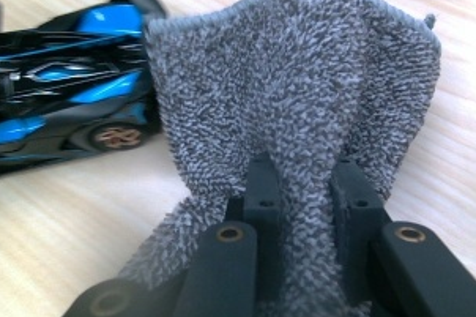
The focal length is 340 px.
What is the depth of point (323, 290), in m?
0.07
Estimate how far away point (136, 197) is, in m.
0.14
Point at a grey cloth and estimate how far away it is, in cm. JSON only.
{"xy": [295, 74], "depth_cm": 9.3}
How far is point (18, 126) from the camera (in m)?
0.13
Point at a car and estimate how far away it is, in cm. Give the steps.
Position in the image: (44, 95)
Edges: (36, 27), (61, 159)
Apparent size = √((61 - 36)² + (159 - 27)²) = 134 px
Physical size ≈ 5.8 cm
Depth = focal length × physical size / apparent size = 340 × 5.8 / 134 = 14.7 cm
